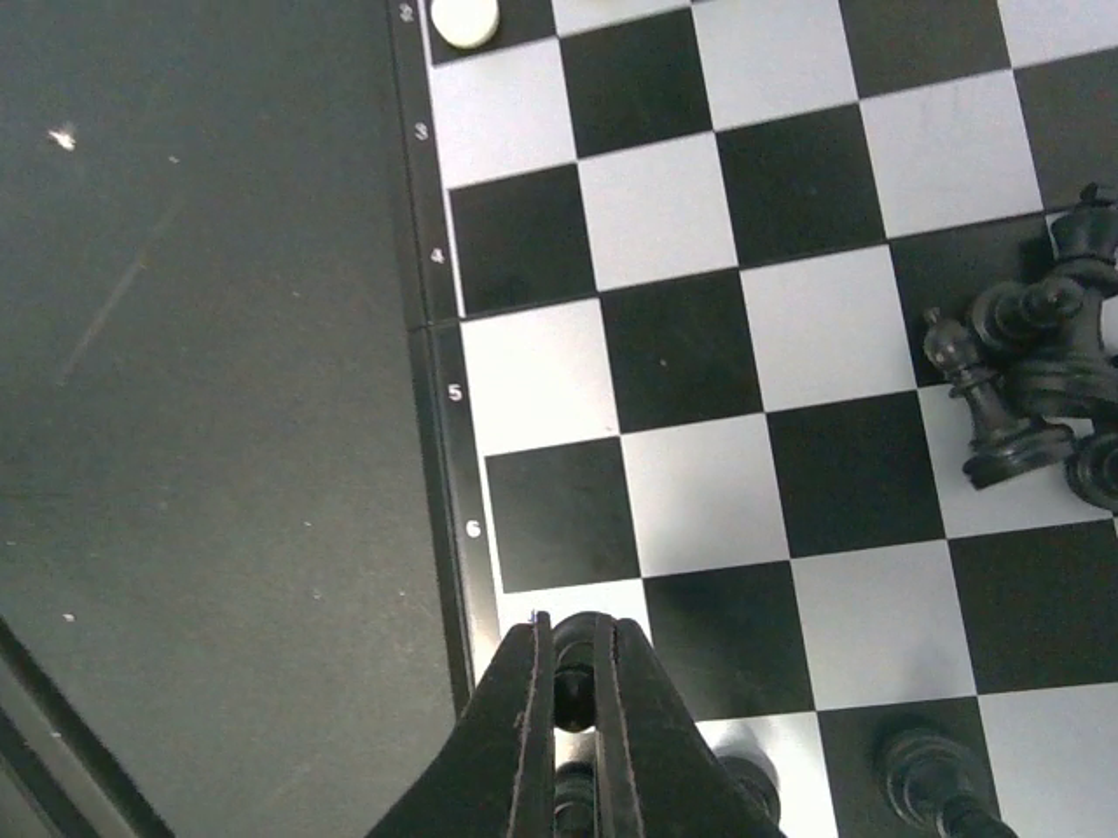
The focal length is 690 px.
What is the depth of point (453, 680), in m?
0.155
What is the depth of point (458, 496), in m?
0.157
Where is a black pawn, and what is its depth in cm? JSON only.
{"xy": [1010, 315], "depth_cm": 13.1}
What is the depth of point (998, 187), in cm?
14.2
